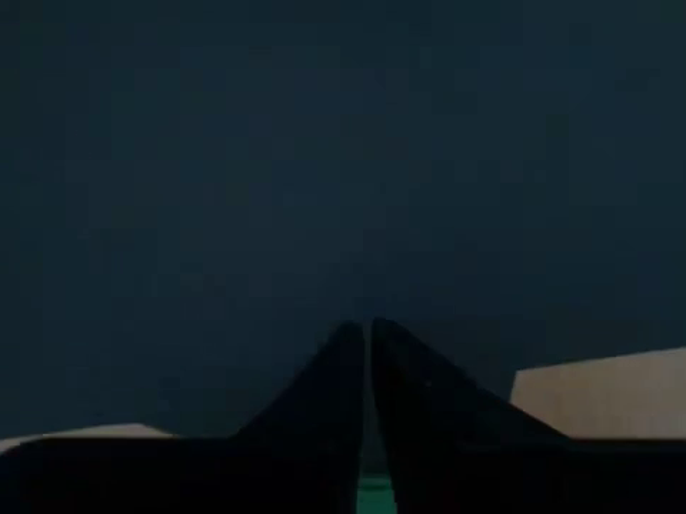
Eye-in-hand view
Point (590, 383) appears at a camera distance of 0.123 meters.
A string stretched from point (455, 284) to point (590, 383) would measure 0.042 meters.
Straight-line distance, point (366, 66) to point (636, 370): 0.113 meters.
